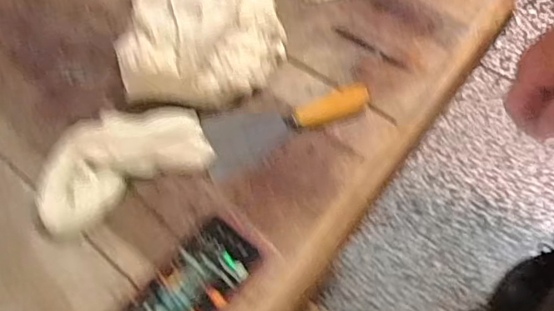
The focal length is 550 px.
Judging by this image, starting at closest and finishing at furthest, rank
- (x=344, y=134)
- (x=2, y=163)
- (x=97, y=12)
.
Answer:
(x=344, y=134), (x=2, y=163), (x=97, y=12)

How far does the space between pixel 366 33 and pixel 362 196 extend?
0.674 feet

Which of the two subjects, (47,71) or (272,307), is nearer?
(272,307)

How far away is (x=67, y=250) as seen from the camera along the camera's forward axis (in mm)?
577

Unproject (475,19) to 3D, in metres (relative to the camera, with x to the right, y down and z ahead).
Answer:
(0.236, -0.161, 0.609)

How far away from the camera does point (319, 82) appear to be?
2.014 ft

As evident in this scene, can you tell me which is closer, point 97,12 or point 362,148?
point 362,148

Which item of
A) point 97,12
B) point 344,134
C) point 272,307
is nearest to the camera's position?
point 272,307

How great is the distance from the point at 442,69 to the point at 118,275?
38.3 cm

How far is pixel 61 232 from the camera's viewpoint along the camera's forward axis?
0.577 meters

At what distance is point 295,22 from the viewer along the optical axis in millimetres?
656

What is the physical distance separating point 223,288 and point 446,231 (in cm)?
84.3

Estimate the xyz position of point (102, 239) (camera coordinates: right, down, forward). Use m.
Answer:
(-0.163, 0.079, 0.574)

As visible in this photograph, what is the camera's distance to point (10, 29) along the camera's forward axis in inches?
28.34

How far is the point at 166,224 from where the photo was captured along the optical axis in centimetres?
56.6

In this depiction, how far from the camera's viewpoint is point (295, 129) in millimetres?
580

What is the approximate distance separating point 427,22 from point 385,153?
177 millimetres

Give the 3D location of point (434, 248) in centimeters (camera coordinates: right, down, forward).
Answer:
(36.2, 21.3, 122.5)

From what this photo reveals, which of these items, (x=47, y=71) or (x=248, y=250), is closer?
(x=248, y=250)

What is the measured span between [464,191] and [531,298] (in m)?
0.279

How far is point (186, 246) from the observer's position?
54.6 cm

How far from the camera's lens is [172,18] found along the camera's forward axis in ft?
1.918

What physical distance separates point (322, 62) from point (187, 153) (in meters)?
0.178
